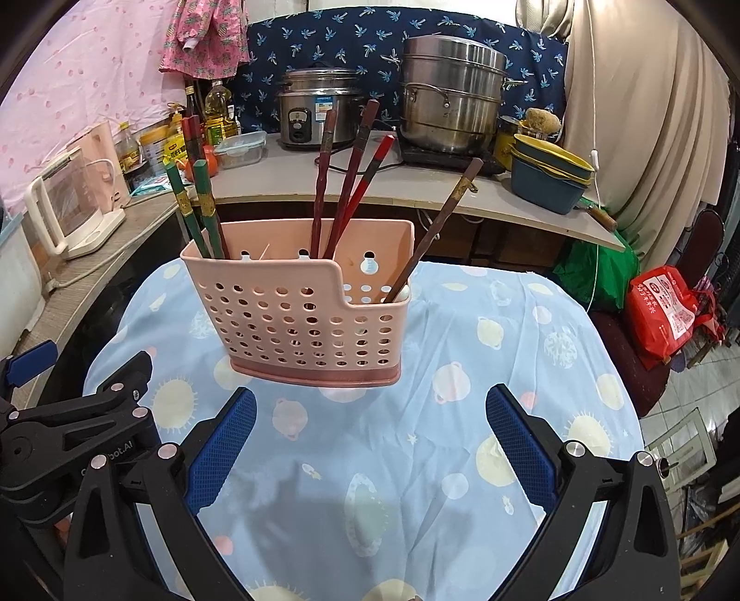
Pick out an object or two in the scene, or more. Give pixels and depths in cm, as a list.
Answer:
- chopsticks (348, 179): 19.4 cm
- pink holder (300, 314): 21.4 cm

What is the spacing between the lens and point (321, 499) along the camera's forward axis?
19.9 cm

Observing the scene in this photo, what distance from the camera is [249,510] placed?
185 millimetres

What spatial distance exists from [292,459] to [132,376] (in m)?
0.16

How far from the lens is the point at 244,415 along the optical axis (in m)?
0.10

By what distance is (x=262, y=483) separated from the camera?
204mm

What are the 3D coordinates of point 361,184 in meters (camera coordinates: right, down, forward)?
(-0.008, -0.094, 0.199)

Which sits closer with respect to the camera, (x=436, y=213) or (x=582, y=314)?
(x=582, y=314)

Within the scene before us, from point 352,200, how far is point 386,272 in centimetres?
7.5

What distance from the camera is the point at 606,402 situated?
24.1 centimetres

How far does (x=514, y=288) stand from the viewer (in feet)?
1.23

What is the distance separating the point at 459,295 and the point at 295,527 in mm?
314

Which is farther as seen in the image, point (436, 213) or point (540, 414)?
point (436, 213)

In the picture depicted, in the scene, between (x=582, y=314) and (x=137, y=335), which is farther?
(x=582, y=314)

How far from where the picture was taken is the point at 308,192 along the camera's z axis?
527 mm

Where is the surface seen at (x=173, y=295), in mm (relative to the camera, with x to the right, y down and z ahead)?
(-276, -21, 330)

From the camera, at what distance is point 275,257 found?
0.25 m

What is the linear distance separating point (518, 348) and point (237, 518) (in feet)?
1.10
